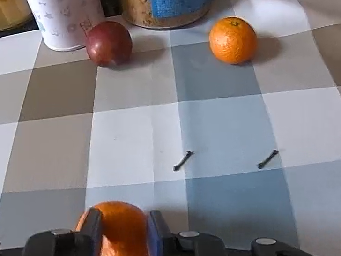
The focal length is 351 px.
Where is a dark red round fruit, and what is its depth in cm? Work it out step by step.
Position in the image: (109, 42)
Edge pixels: (85, 43), (132, 43)
Apparent span = 132 − 85 = 47 px
Actual span ≈ 3.7 cm
Depth = focal length × actual span ÷ apparent span = 351 × 3.7 ÷ 47 = 27.6 cm
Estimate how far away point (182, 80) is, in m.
0.264
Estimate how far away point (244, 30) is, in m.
0.245
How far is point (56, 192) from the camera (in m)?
0.226
